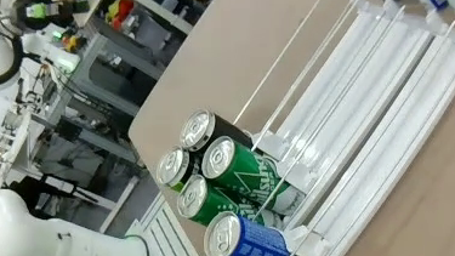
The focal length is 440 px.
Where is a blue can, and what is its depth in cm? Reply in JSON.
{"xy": [250, 246], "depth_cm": 42.7}
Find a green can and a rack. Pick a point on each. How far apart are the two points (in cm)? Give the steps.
Green can: pixel (233, 168), depth ≈ 47.5 cm
Rack: pixel (369, 98), depth ≈ 52.6 cm
Offset across the image ≈ 19.9 cm
Depth offset = 52.6 - 47.5 = 5.1 cm
Total distance = √(offset across the image² + depth offset²) = √(19.9² + 5.1²) = 20.5 cm
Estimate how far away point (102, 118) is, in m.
2.976
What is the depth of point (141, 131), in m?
1.020
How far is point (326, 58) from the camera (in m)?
0.620
